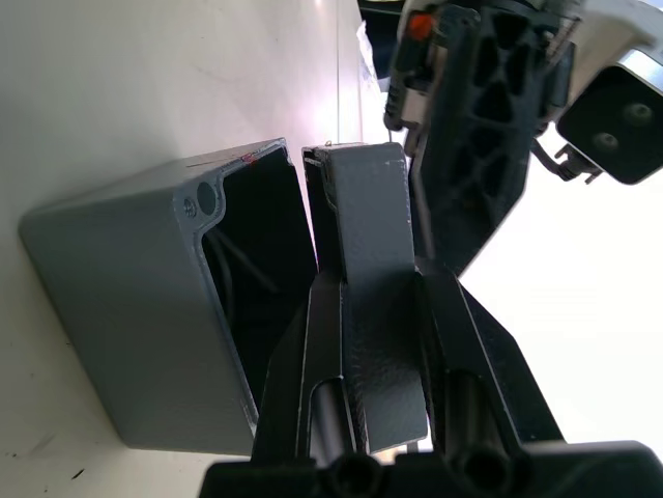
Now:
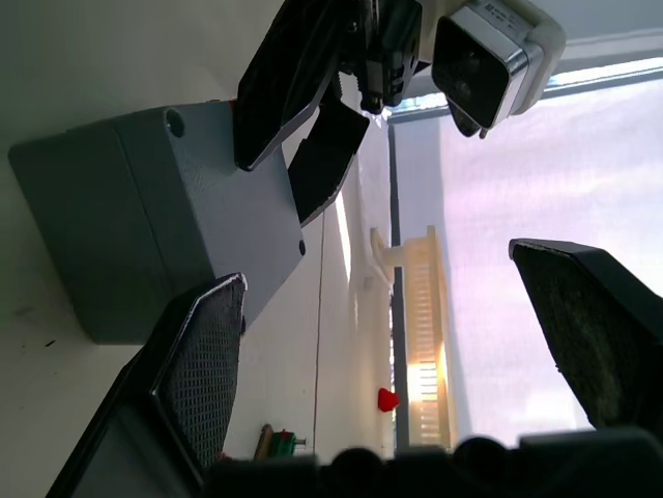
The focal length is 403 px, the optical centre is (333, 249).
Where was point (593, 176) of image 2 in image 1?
hidden
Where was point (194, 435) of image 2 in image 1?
on the gripper
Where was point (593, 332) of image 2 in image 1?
on the gripper
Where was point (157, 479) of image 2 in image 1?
on the gripper
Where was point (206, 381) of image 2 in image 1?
on the gripper
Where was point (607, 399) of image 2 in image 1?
on the gripper
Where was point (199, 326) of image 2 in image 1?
on the gripper
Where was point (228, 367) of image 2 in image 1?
on the gripper
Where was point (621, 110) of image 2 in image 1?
hidden
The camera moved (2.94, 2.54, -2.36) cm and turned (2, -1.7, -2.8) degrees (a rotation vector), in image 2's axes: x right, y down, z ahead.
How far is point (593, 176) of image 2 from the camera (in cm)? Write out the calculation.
Match in image 1: hidden, so can't triangulate
Estimated depth ≈ 84.3 cm
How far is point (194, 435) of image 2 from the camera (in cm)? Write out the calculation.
Match in image 1: it moves with the camera, so can't triangulate
Estimated depth ≈ 6.7 cm
